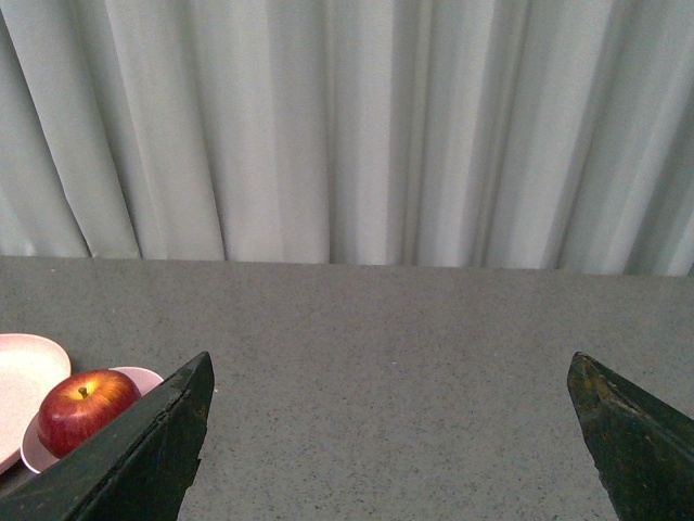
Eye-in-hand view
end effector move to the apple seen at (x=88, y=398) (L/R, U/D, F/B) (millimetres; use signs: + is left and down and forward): [221, 200, 172]
